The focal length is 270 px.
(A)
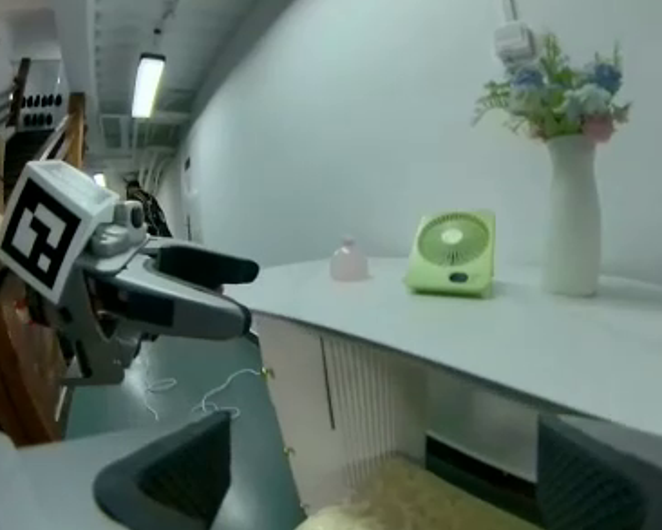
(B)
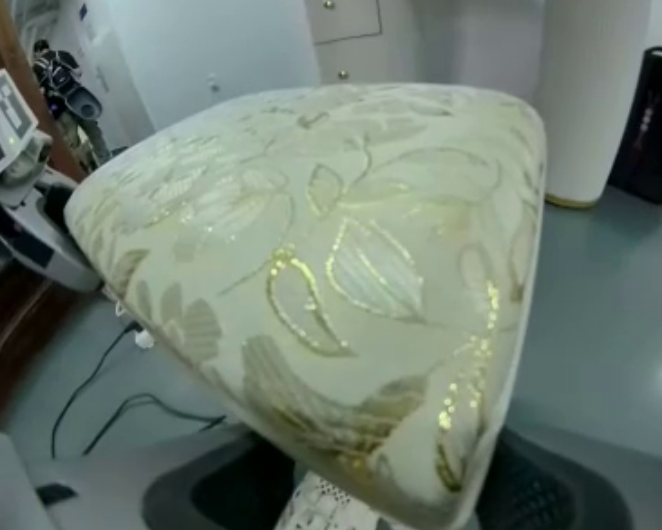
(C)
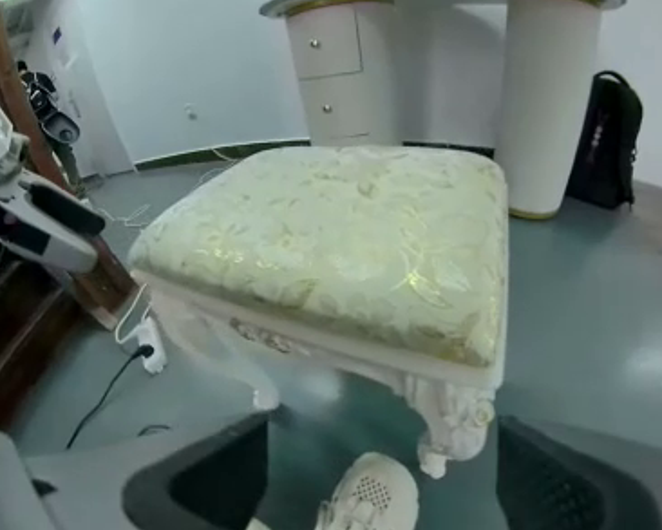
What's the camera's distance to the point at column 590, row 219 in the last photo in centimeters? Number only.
75.0
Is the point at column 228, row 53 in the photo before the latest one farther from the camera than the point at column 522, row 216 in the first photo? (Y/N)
Y
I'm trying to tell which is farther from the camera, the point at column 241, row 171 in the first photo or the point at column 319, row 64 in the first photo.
point at column 241, row 171 in the first photo
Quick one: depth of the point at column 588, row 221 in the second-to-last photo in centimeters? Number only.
60.5
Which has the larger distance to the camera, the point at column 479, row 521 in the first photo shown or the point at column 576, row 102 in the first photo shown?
point at column 479, row 521 in the first photo shown
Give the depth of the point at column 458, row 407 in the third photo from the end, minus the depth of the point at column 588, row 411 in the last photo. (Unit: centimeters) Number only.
42.6
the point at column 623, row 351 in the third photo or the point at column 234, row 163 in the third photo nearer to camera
point at column 623, row 351 in the third photo
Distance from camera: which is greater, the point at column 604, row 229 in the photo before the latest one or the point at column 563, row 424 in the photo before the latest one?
point at column 604, row 229 in the photo before the latest one
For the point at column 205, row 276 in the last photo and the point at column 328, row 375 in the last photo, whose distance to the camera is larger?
point at column 328, row 375 in the last photo
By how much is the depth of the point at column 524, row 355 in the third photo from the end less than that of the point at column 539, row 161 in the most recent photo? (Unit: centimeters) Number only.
52.9
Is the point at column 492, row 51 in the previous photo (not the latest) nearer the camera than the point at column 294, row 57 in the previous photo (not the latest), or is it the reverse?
point at column 492, row 51 in the previous photo (not the latest)
